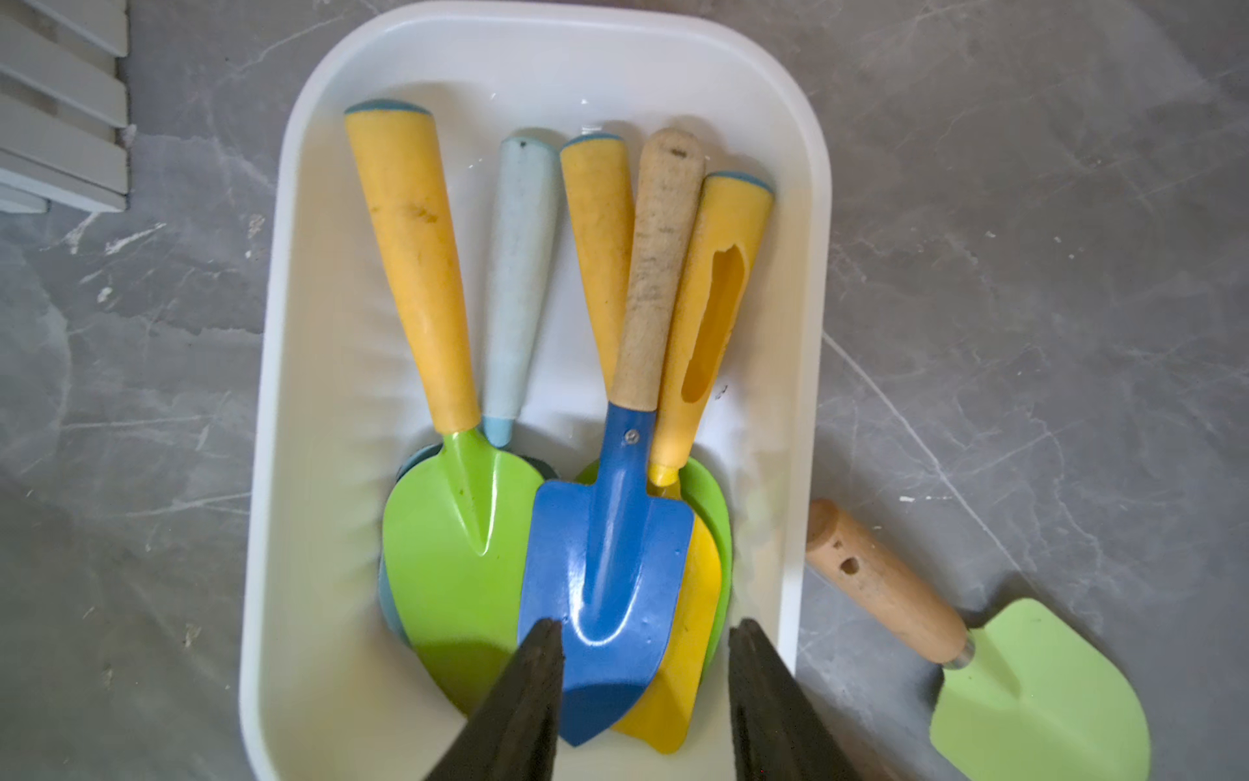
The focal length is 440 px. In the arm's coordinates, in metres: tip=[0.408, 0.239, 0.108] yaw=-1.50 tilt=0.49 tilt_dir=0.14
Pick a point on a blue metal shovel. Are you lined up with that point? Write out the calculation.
Blue metal shovel: pixel (609, 538)
Going straight down, the gripper lands at: (640, 540)
Offset right in the image ≈ -0.011 m
Offset up in the image ≈ 0.002 m
Image right, in the arm's axes = (cos(yaw), sin(yaw)) = (cos(-1.50), sin(-1.50)) = (0.071, -0.997)
Image up, in the arm's axes = (-sin(yaw), cos(yaw)) = (0.997, 0.071)
Move = offset right × image right + offset up × image up = -0.011 × (0.071, -0.997) + 0.002 × (0.997, 0.071) = (0.001, 0.011) m
Target = tip + move = (0.408, 0.239) + (0.001, 0.011) = (0.409, 0.250) m
Length of the move = √(0.001² + 0.011²) = 0.011 m
Lined up (within 0.02 m)? 0.011 < 0.02, so yes
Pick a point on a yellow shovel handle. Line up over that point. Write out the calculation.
Yellow shovel handle: pixel (392, 131)
Going straight down, the gripper lands at: (640, 540)
Offset right in the image ≈ -0.075 m
Offset up in the image ≈ 0.124 m
Image right, in the arm's axes = (cos(yaw), sin(yaw)) = (cos(-1.50), sin(-1.50)) = (0.071, -0.997)
Image up, in the arm's axes = (-sin(yaw), cos(yaw)) = (0.997, 0.071)
Move = offset right × image right + offset up × image up = -0.075 × (0.071, -0.997) + 0.124 × (0.997, 0.071) = (0.118, 0.084) m
Target = tip + move = (0.408, 0.239) + (0.118, 0.084) = (0.526, 0.323) m
Length of the move = √(0.118² + 0.084²) = 0.145 m
Lined up already (within 0.02 m)? 0.145 ≥ 0.02, so no
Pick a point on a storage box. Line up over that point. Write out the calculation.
Storage box: pixel (345, 709)
Going straight down, the gripper lands at: (640, 540)
Offset right in the image ≈ -0.101 m
Offset up in the image ≈ -0.051 m
Image right, in the arm's axes = (cos(yaw), sin(yaw)) = (cos(-1.50), sin(-1.50)) = (0.071, -0.997)
Image up, in the arm's axes = (-sin(yaw), cos(yaw)) = (0.997, 0.071)
Move = offset right × image right + offset up × image up = -0.101 × (0.071, -0.997) + (-0.051) × (0.997, 0.071) = (-0.058, 0.097) m
Target = tip + move = (0.408, 0.239) + (-0.058, 0.097) = (0.350, 0.336) m
Length of the move = √((-0.058)² + 0.097²) = 0.113 m
Lined up already (within 0.02 m)? 0.113 ≥ 0.02, so no
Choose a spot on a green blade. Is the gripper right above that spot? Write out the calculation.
Green blade: pixel (1038, 714)
Going straight down, the gripper lands at: (640, 540)
Offset right in the image ≈ 0.174 m
Offset up in the image ≈ -0.076 m
Image right, in the arm's axes = (cos(yaw), sin(yaw)) = (cos(-1.50), sin(-1.50)) = (0.071, -0.997)
Image up, in the arm's axes = (-sin(yaw), cos(yaw)) = (0.997, 0.071)
Move = offset right × image right + offset up × image up = 0.174 × (0.071, -0.997) + (-0.076) × (0.997, 0.071) = (-0.063, -0.179) m
Target = tip + move = (0.408, 0.239) + (-0.063, -0.179) = (0.345, 0.060) m
Length of the move = √((-0.063)² + (-0.179)²) = 0.190 m
Lined up (within 0.02 m)? 0.190 ≥ 0.02, so no
